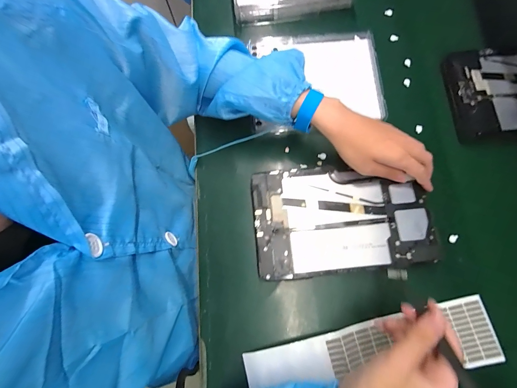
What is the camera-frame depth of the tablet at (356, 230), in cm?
37.5
